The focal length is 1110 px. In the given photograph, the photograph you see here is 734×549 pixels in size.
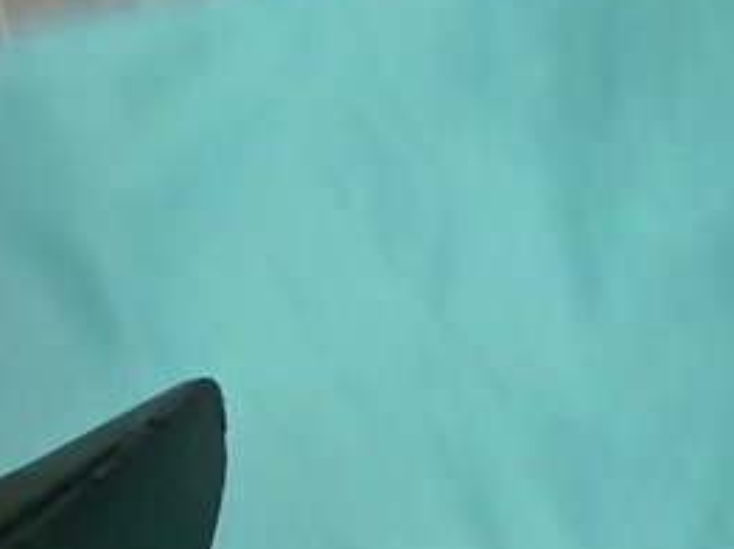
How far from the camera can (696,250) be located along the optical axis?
0.28 metres

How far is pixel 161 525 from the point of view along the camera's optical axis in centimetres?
12.9

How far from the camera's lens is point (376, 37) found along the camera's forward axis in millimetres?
307

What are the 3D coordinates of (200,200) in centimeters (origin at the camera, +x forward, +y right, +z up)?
(32.8, -4.7, 2.1)

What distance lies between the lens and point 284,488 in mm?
327

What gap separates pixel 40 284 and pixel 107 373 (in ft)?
0.11

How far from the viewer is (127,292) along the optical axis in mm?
338

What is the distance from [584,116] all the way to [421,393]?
0.293ft

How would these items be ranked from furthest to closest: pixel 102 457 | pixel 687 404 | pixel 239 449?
pixel 239 449
pixel 687 404
pixel 102 457

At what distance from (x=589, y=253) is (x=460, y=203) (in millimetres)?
38

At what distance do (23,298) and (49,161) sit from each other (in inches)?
1.66

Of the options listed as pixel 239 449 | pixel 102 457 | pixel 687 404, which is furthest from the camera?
pixel 239 449

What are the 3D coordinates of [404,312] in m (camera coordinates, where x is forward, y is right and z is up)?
(0.311, 0.011, -0.011)

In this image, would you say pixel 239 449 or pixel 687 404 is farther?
pixel 239 449

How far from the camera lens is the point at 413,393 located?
0.31m

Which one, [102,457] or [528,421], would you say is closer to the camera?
[102,457]

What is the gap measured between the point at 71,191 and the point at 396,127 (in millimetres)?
101

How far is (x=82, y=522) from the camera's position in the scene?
109 mm

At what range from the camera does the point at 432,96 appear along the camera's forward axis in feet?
0.99

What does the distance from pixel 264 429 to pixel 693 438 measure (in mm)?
123

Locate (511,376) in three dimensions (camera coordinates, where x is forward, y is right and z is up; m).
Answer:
(0.303, 0.040, -0.028)

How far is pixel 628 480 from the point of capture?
0.966 feet
